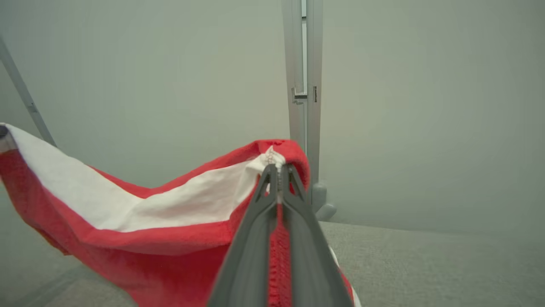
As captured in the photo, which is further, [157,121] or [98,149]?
[98,149]

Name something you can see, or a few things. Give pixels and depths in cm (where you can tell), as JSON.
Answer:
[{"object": "metal post", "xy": [299, 85], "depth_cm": 43.0}, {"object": "garment", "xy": [148, 265]}]

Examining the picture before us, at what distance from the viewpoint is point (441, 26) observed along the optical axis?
33.3 cm

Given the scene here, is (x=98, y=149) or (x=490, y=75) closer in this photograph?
(x=490, y=75)

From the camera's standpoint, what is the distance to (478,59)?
0.333m

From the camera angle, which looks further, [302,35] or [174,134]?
[174,134]

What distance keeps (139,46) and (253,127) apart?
33.5cm

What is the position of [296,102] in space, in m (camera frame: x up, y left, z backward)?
(0.104, -0.053, -0.442)

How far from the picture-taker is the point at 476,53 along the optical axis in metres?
0.332

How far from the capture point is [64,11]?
0.508 meters

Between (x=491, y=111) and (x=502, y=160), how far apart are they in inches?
4.02

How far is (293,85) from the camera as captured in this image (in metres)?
0.432

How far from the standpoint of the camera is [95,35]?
512mm

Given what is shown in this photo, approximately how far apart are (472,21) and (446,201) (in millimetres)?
335

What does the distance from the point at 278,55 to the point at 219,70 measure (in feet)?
0.444

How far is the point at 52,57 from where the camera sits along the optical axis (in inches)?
22.69

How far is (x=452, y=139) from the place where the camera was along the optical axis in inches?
15.19

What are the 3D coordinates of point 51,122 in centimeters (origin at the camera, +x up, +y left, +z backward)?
(10.3, 75.3, -68.7)
